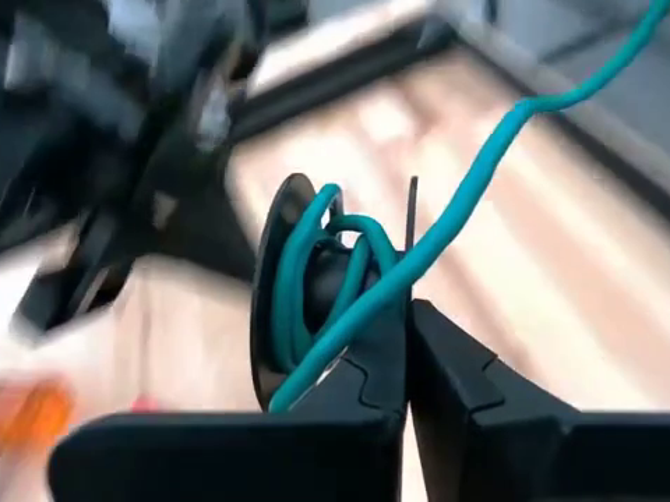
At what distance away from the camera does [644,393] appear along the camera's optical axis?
0.861 feet

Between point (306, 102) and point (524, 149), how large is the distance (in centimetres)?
25.5

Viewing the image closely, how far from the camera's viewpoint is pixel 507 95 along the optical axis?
458 mm

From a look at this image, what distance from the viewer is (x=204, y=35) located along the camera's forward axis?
0.595ft

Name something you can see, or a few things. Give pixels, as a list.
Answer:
- black spool (321,285)

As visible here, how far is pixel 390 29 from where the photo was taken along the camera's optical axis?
56.4 cm

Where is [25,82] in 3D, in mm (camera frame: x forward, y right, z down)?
(162, -108, -59)

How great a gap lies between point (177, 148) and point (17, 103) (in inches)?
2.29

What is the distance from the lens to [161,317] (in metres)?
0.416

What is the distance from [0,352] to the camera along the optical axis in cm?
44.7

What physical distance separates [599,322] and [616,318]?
11 mm

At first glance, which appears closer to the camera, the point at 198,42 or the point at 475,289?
the point at 198,42

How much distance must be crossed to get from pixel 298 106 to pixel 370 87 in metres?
0.089

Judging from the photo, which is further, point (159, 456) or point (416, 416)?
point (416, 416)

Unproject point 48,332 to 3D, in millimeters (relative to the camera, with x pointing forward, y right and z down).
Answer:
(226, -139, 40)

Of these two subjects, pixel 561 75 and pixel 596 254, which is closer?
pixel 596 254

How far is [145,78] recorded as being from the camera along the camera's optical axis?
0.618 feet

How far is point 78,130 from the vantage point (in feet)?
0.619
